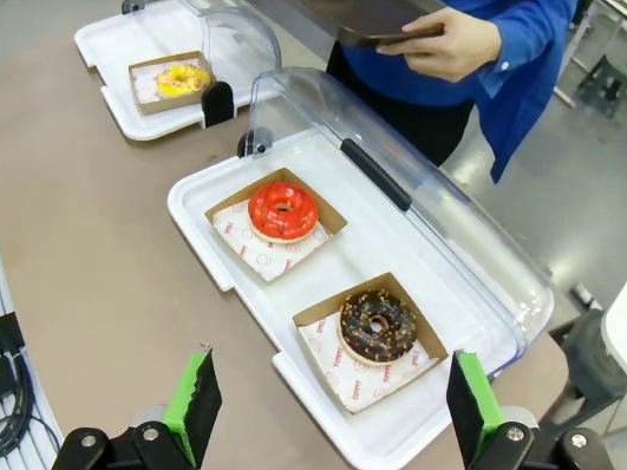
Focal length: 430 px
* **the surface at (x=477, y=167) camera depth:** 2118 millimeters
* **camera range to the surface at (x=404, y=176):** 402 millimeters
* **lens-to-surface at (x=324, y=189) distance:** 627 millimeters
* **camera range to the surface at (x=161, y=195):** 584 millimeters
